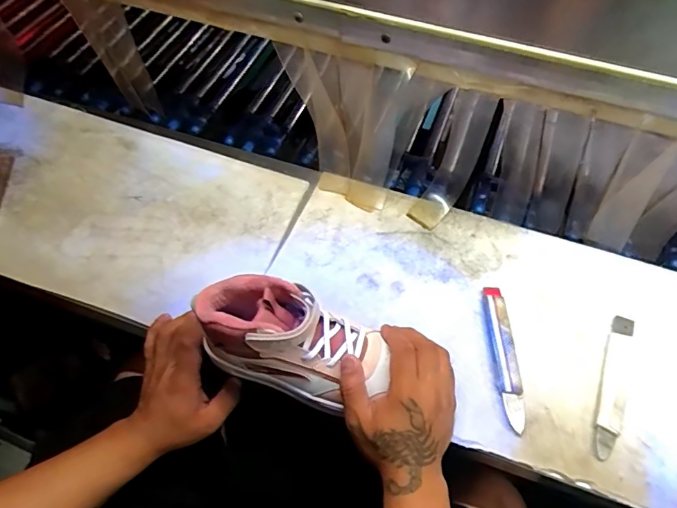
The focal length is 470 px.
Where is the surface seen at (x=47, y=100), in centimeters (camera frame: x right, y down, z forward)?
(-46.1, -24.5, 78.9)

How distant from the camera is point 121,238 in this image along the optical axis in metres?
0.635

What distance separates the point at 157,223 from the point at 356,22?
36.1 cm

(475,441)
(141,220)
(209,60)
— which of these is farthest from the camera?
(209,60)

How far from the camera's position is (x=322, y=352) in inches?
18.39

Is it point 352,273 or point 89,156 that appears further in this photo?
point 89,156

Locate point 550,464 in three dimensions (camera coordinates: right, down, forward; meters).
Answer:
(0.215, 0.213, 0.464)

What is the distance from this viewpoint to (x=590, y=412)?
48.6 cm

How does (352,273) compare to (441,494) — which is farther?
(352,273)

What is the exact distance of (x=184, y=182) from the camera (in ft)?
2.254

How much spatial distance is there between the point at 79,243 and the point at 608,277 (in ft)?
2.235

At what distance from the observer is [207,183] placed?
2.240 feet

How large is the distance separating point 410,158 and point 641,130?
0.362m

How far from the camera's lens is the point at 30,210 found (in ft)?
2.178

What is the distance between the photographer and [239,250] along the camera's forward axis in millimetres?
618

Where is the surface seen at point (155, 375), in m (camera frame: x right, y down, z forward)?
(-0.202, 0.134, 0.541)

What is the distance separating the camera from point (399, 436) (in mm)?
429

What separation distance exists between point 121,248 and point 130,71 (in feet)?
1.490

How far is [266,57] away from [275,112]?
0.125 metres

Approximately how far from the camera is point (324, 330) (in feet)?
1.557

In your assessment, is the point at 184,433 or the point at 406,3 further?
the point at 184,433

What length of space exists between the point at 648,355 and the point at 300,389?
0.394 meters

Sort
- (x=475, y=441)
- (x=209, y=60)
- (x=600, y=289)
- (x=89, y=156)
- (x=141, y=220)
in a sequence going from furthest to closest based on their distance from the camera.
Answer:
(x=209, y=60)
(x=89, y=156)
(x=141, y=220)
(x=600, y=289)
(x=475, y=441)
